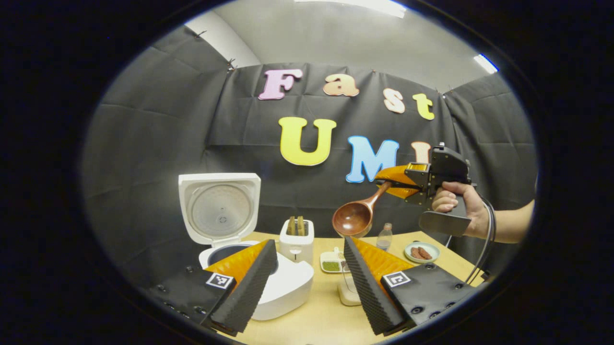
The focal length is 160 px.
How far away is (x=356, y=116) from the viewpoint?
916mm

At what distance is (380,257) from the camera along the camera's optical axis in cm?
9.4

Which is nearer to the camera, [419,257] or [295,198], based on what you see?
[419,257]

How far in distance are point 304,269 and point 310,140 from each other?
2.629ft

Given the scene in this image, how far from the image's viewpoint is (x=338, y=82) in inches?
36.16

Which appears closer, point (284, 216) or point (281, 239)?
point (281, 239)

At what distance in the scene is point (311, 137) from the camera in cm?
93.4

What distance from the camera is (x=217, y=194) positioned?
1.267 ft

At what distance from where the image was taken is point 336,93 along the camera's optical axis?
0.924 m

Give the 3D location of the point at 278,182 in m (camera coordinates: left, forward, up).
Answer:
(0.177, 0.934, -0.055)

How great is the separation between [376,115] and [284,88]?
2.244 ft

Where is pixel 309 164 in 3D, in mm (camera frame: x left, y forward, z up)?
(-12, 929, 72)

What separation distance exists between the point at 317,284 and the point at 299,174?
69.3 cm

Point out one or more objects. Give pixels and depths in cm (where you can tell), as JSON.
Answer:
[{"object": "wooden spoon", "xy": [353, 218]}, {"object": "small bottle", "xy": [384, 236], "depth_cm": 53.9}, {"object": "white rice cooker", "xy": [288, 287], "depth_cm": 26.4}, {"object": "white toaster", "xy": [297, 239], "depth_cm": 54.8}]

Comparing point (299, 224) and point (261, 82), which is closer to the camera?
point (299, 224)

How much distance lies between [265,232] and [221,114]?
1.002m

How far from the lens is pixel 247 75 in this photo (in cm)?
91.4

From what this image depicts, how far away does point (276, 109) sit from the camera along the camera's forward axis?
0.926m
